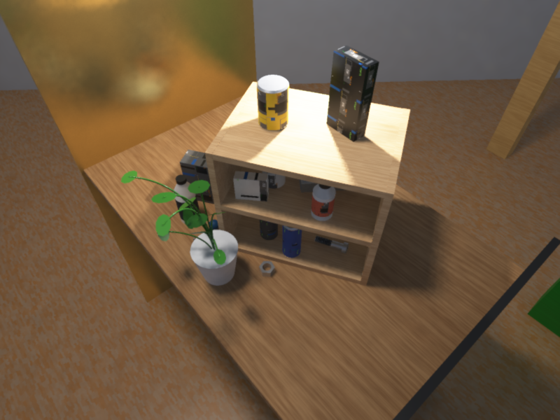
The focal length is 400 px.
Query: I need the depth offset of the nut at (264, 265) relative to the bottle at (323, 202), please.
Options: 9.4 centimeters | 17.8 centimeters
Result: 17.8 centimeters
Query: What's the depth to the surface at (242, 222)?
Options: 84.1 centimeters | 123.7 centimeters
Result: 123.7 centimeters
Query: Work out whether the surface at (327, 267) or the box at (351, 92) is the more distant one.
Options: the surface at (327, 267) | the box at (351, 92)
Result: the surface at (327, 267)
Query: The can at (272, 102) is how far from the camera?
Options: 90.9 centimeters | 53.3 centimeters
Result: 90.9 centimeters
Query: Give me the range from the camera to the surface at (231, 209).
Options: 209.4 centimeters | 52.5 centimeters | 104.8 centimeters | 418.2 centimeters
Result: 104.8 centimeters
